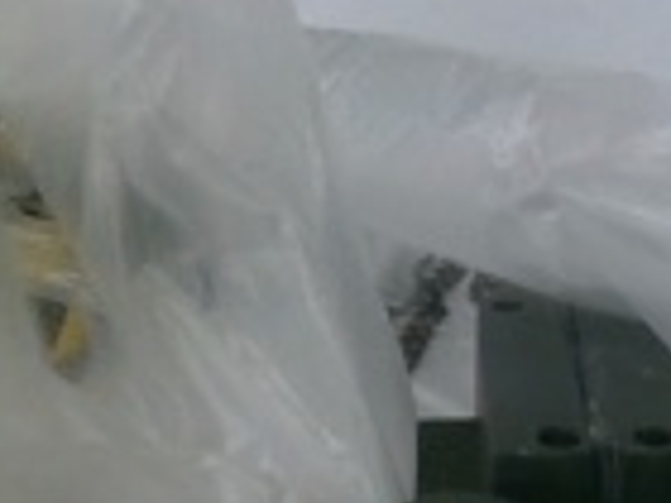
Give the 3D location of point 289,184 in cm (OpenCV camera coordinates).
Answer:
(-0.7, -1.0, 16.6)

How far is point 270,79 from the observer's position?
178mm

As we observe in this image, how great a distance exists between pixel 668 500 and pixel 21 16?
0.481ft

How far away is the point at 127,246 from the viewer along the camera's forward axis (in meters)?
0.172

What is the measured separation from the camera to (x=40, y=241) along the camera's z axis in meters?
0.180

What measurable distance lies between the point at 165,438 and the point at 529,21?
9.2 centimetres

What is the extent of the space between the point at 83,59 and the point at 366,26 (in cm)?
5.0

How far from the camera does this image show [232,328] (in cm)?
16.2

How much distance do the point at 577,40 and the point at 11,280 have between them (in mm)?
101

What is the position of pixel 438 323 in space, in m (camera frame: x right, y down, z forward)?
(0.015, 0.011, 0.152)

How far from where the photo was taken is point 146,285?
0.170 metres

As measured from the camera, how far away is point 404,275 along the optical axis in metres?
0.160

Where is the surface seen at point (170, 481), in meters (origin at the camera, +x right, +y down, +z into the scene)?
(-0.024, 0.035, 0.158)

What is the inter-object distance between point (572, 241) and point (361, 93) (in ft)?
0.189

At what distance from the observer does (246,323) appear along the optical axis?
0.527 feet

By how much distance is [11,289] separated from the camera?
0.177m

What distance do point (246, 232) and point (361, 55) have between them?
42 millimetres

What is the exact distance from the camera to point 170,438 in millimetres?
162
